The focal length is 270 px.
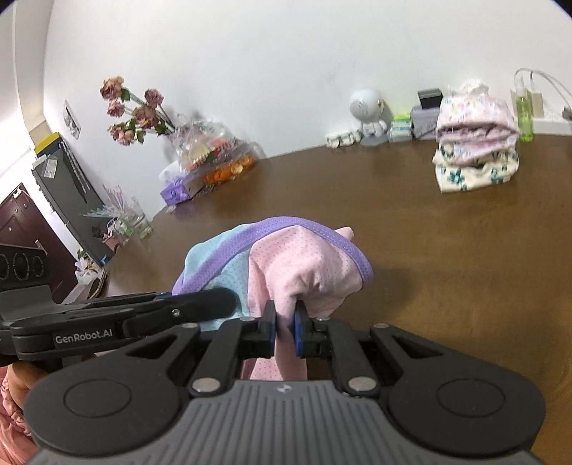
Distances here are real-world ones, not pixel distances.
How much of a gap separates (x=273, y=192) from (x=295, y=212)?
135mm

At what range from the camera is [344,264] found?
5.70 inches

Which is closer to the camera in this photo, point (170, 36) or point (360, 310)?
point (360, 310)

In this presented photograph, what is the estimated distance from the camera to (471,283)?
0.197m

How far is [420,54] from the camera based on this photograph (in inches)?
15.02

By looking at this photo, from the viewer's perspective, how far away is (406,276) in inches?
9.60

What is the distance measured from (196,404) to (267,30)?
0.716 meters

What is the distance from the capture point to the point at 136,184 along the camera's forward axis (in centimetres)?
157.4

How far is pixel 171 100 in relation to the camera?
839 mm

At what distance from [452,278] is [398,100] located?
448 mm

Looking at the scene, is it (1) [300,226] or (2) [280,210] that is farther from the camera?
(2) [280,210]

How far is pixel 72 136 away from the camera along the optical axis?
5.682 feet

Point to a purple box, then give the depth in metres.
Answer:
[175, 191], 0.818 metres

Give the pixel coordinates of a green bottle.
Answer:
[524, 114]

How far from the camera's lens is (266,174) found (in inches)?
26.96

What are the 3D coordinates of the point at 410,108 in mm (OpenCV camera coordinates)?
(272, -290, 483)

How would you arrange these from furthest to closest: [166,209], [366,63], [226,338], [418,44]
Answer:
[166,209] > [366,63] > [418,44] > [226,338]

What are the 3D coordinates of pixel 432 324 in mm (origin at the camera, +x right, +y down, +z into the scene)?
(122, 70, 190)

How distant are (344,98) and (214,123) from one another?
454mm
